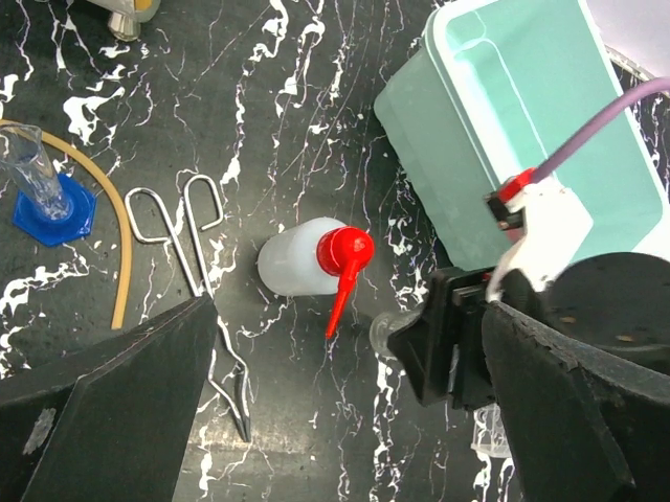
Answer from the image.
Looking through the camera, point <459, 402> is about 29.4 centimeters away.
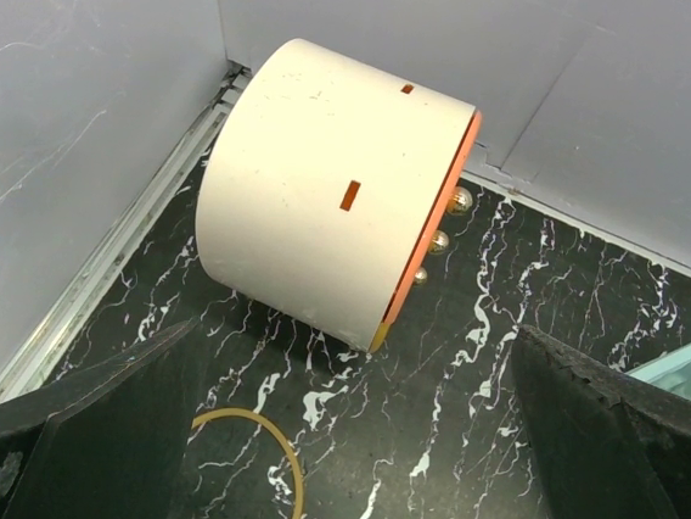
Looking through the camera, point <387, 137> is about 38.7 centimeters away.
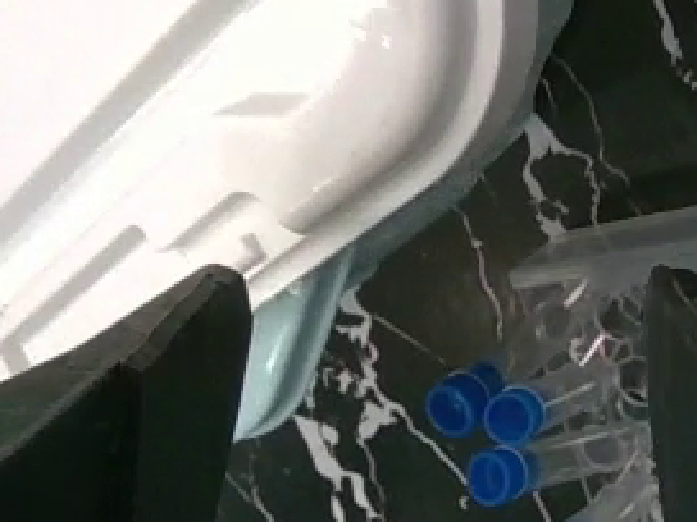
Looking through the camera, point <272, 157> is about 17.6 centimeters away.
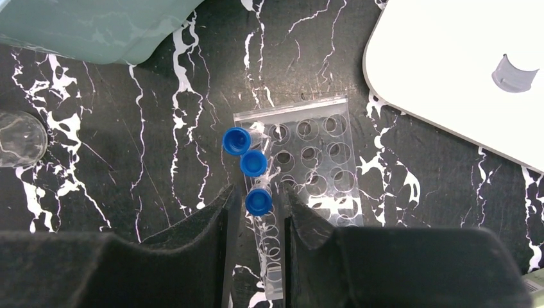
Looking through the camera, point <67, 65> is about 21.6 centimeters away.
